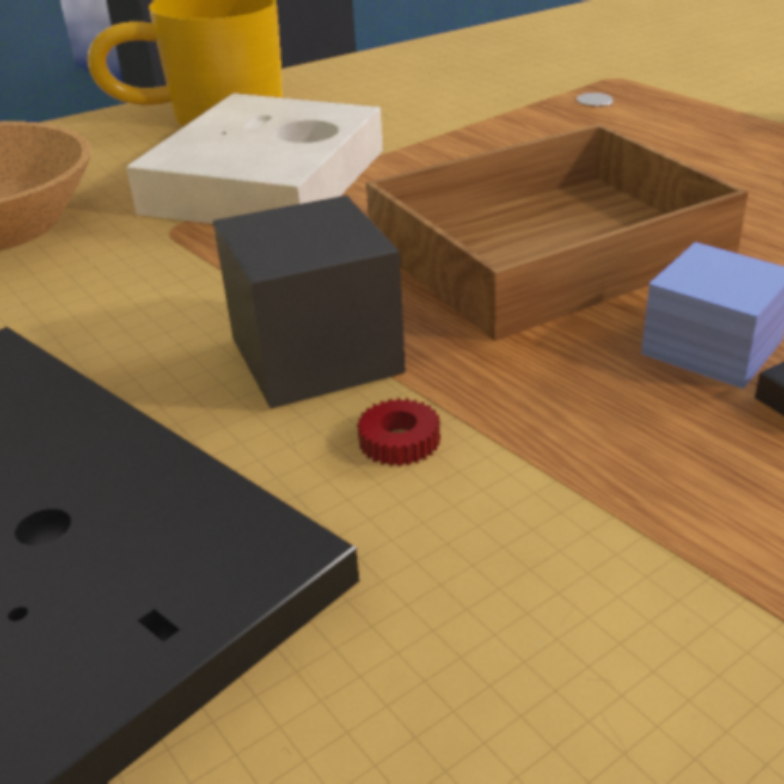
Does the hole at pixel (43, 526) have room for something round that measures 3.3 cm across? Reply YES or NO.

NO

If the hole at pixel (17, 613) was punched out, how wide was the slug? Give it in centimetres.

0.5 cm

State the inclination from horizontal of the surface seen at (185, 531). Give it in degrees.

0 deg

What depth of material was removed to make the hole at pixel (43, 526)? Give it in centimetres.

0.5 cm

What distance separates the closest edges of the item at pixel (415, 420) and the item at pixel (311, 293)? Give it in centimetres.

2.2 cm

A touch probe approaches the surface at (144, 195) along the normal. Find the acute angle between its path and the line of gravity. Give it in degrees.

90 deg

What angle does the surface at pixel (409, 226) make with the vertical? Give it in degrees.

1 deg

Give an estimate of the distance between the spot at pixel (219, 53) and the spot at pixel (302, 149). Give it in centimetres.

11.0 cm

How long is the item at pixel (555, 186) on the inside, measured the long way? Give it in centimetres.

13.1 cm

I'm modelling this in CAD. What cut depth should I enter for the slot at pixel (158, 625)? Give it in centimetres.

0.6 cm

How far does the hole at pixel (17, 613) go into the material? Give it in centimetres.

0.4 cm

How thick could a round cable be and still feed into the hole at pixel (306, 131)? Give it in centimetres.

3.4 cm

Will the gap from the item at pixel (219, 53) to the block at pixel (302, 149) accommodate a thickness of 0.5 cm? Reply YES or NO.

YES

